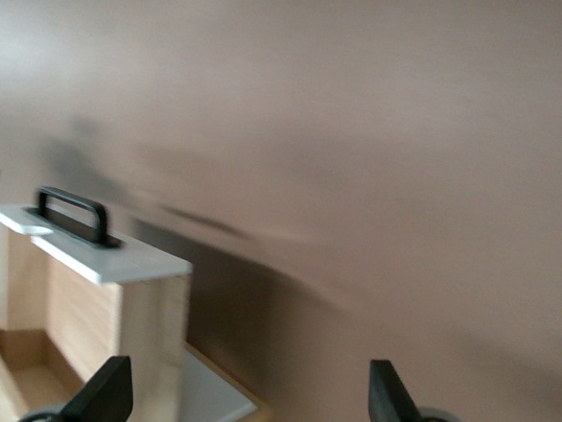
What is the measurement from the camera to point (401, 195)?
0.308m

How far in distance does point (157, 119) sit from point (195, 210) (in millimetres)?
143

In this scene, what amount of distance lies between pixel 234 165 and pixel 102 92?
0.346 meters

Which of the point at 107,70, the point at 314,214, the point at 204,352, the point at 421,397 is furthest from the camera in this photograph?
the point at 107,70

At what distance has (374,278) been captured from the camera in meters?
0.329

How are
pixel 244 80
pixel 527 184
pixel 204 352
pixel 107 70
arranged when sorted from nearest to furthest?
pixel 527 184 → pixel 244 80 → pixel 204 352 → pixel 107 70

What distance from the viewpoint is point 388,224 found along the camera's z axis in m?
0.317

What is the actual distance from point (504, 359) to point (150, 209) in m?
0.464

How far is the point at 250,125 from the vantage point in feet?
1.369

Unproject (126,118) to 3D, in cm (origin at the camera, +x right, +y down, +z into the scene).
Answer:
(-22.9, -13.7, 60.1)

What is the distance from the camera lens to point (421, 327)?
0.997ft

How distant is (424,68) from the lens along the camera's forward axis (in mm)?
288

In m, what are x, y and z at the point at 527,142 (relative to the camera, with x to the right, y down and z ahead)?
(0.151, -0.042, 0.248)

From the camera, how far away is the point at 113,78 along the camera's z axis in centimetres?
61.9

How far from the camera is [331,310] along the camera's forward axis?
361 millimetres

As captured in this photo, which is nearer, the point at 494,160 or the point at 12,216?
the point at 494,160

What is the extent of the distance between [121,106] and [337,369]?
19.12 inches

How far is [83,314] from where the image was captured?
0.467 m

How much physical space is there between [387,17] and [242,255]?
26.6cm

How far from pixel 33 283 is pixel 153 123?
0.269 m

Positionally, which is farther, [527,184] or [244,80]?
[244,80]

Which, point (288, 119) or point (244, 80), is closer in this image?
point (288, 119)

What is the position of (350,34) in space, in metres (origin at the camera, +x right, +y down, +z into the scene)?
(0.056, -0.142, 0.328)
